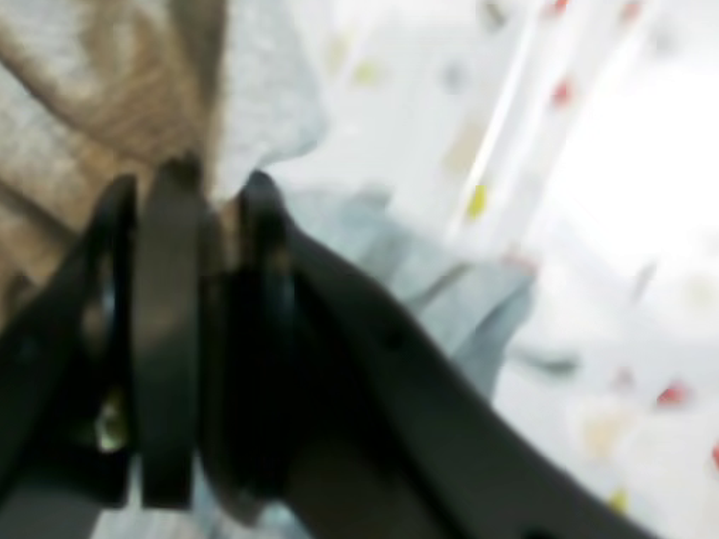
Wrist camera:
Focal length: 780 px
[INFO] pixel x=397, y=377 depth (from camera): 3.1 inches
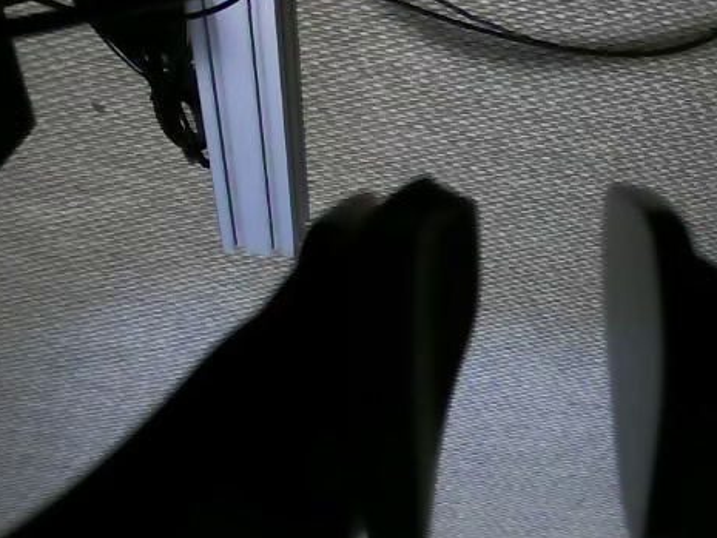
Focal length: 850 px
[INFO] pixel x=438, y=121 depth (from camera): 30.0 inches
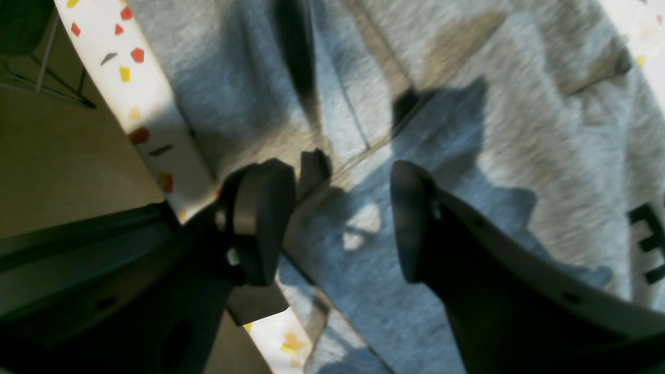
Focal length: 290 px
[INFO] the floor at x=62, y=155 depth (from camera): 43.1 inches
